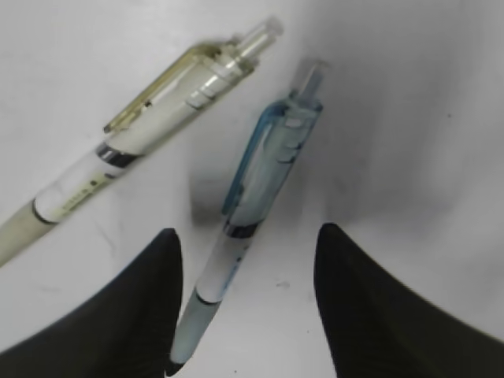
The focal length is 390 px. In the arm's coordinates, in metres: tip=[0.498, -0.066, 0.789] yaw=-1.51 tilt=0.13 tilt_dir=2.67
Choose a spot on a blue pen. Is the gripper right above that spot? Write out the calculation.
Blue pen: pixel (260, 190)
Where the gripper would land: (251, 237)
Gap right in the picture ≈ 0.003 m
Gap up in the picture ≈ 0.017 m
Picture right, in the arm's axes = (cos(yaw), sin(yaw)) = (cos(-1.51), sin(-1.51)) = (0.061, -0.998)
Picture up, in the arm's axes = (-sin(yaw), cos(yaw)) = (0.998, 0.061)
Move = gap right * picture right + gap up * picture up = 0.003 * (0.061, -0.998) + 0.017 * (0.998, 0.061) = (0.017, -0.002) m
Target = tip + move = (0.498, -0.066) + (0.017, -0.002) = (0.515, -0.068) m
Length of the move = sqrt(0.017^2 + (-0.002)^2) = 0.017 m
Lined up (within 0.02 m)? 0.017 < 0.02, so yes
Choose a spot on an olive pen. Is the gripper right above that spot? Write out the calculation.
Olive pen: pixel (150, 118)
Where the gripper would land: (251, 237)
Gap right in the picture ≈ -0.029 m
Gap up in the picture ≈ 0.040 m
Picture right, in the arm's axes = (cos(yaw), sin(yaw)) = (cos(-1.51), sin(-1.51)) = (0.061, -0.998)
Picture up, in the arm's axes = (-sin(yaw), cos(yaw)) = (0.998, 0.061)
Move = gap right * picture right + gap up * picture up = -0.029 * (0.061, -0.998) + 0.040 * (0.998, 0.061) = (0.038, 0.031) m
Target = tip + move = (0.498, -0.066) + (0.038, 0.031) = (0.536, -0.035) m
Length of the move = sqrt(0.038^2 + 0.031^2) = 0.049 m
Lined up (within 0.02 m)? 0.049 >= 0.02, so no
